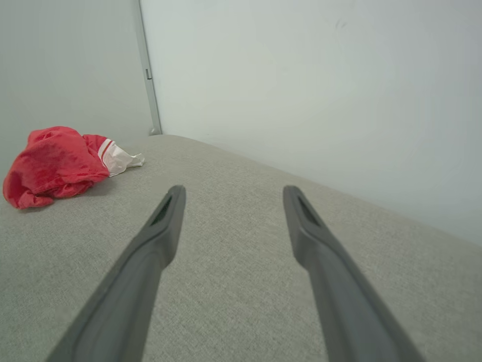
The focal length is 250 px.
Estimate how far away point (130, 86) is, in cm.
87.6
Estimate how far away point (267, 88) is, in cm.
61.9
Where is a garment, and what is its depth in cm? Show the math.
Position in the image: (62, 166)
Edge pixels: (3, 181), (115, 142)
Size in pixels = √((115 − 3)² + (181 − 142)²) = 119 px
Actual size ≈ 19.1 cm
Depth = focal length × actual size / size in pixels = 250 × 19.1 / 119 = 40.1 cm
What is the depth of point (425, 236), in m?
0.32
